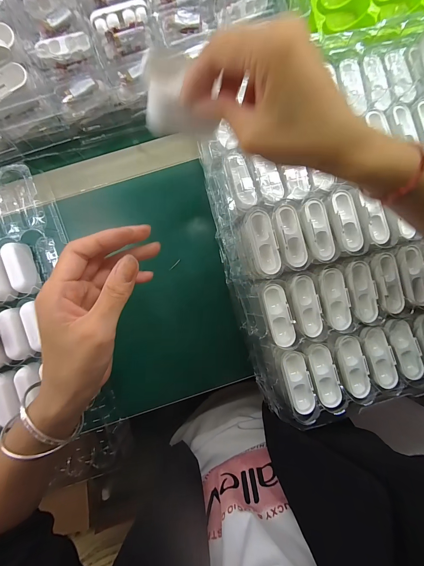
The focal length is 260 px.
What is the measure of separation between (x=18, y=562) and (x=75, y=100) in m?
0.46

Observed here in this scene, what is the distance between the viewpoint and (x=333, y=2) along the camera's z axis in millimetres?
354

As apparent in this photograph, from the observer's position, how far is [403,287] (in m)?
0.28

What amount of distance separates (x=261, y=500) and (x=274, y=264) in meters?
0.23

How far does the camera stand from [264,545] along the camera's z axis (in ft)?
0.62

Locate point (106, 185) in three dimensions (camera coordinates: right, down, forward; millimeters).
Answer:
(-141, -130, 342)

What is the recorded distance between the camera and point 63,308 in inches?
7.28

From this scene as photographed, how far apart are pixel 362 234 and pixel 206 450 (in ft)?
1.18

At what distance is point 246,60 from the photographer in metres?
0.15

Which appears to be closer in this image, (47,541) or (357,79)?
(47,541)

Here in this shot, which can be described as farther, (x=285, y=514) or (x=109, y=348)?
(x=285, y=514)

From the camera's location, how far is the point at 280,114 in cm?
15.6

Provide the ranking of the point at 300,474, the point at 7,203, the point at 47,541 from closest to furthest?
the point at 300,474 → the point at 47,541 → the point at 7,203

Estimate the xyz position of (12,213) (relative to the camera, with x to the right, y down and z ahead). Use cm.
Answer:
(-25.8, -9.0, 33.1)

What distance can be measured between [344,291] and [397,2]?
1.407 ft

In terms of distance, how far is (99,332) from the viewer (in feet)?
0.60

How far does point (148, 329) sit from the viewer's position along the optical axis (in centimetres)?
34.0

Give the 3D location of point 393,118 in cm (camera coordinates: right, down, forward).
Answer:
(20.0, -18.0, 28.3)

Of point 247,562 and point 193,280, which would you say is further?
point 193,280

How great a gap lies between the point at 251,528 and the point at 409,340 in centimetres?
24.0

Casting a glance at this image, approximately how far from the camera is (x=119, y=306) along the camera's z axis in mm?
193

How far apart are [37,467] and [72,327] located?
0.521 feet

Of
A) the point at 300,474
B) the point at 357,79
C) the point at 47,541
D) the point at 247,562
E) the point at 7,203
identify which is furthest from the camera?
the point at 7,203
